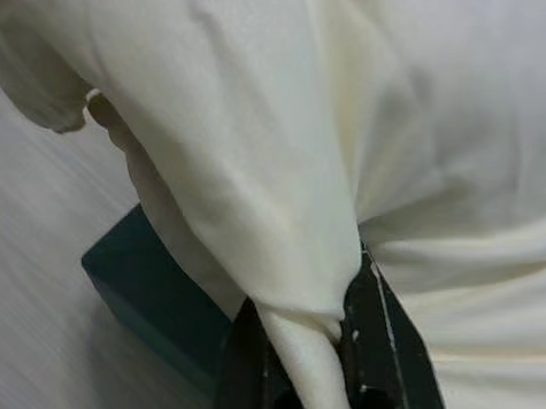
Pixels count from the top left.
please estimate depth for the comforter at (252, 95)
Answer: 67 mm.
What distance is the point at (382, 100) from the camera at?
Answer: 85 mm.
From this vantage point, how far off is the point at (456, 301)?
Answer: 122 mm.
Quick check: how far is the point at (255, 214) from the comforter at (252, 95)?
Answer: 17 mm.
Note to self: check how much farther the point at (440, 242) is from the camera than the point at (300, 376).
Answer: 46 mm.
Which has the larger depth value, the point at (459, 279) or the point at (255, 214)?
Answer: The point at (459, 279).
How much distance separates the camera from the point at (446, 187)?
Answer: 101 mm.
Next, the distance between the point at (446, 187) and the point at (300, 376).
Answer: 55 mm.
